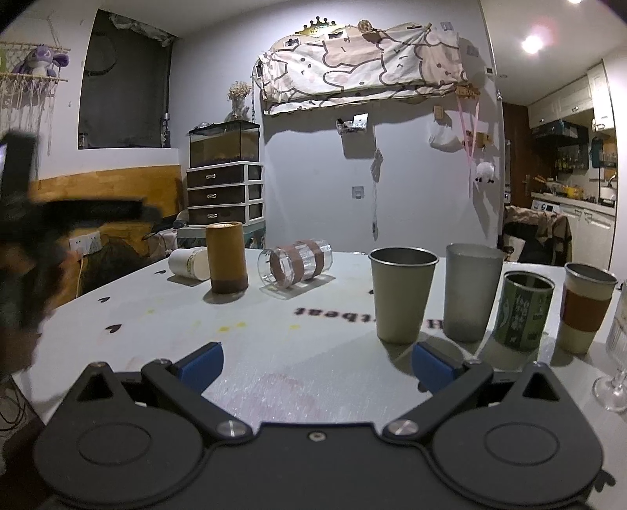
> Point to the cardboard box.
I don't see the cardboard box anywhere in the frame.
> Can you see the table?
yep
